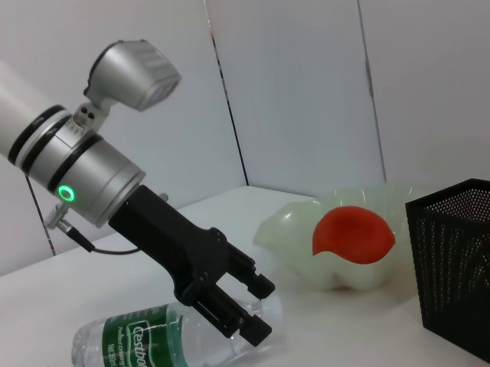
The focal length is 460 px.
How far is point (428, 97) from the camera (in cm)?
53.9
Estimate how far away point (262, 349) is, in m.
0.405
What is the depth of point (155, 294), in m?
0.564
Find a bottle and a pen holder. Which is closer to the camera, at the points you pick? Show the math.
Bottle: at (169, 336), depth ≈ 37.7 cm
Pen holder: at (449, 219), depth ≈ 32.0 cm
Depths: 32.0 < 37.7
Closer to the camera: pen holder
